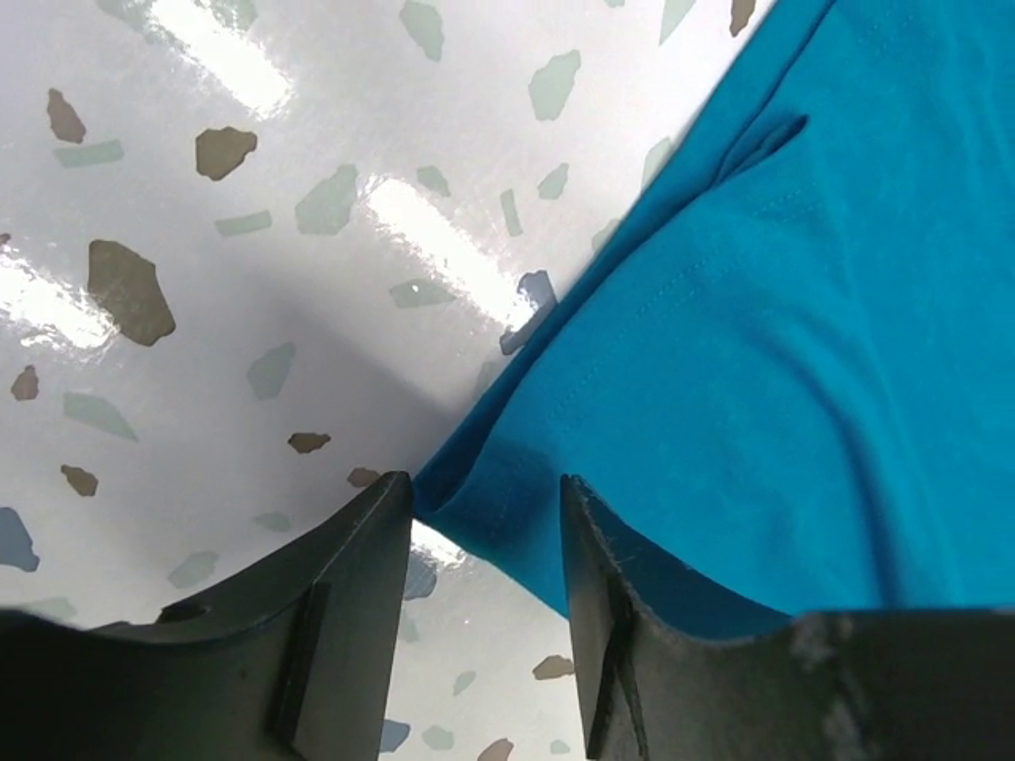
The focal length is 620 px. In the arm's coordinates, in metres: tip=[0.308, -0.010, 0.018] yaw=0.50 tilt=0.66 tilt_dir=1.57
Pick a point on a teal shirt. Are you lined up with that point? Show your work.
Teal shirt: at (746, 319)
Where the gripper would land if lowered vertically: (475, 476)
Error right in the picture ~ 0.083 m
Error up in the picture ~ 0.035 m
Picture right, in the arm's axes = (cos(yaw), sin(yaw)) = (cos(0.50), sin(0.50)) = (0.878, 0.479)
Picture up, in the arm's axes = (-sin(yaw), cos(yaw)) = (-0.479, 0.878)
Move = error right * picture right + error up * picture up = 0.083 * (0.878, 0.479) + 0.035 * (-0.479, 0.878) = (0.056, 0.070) m
New position = tip + move = (0.308, -0.010) + (0.056, 0.070) = (0.364, 0.060) m
Distance to move = sqrt(0.056**2 + 0.070**2) = 0.090 m
Lined up (within 0.02 m)? 0.090 >= 0.02, so no
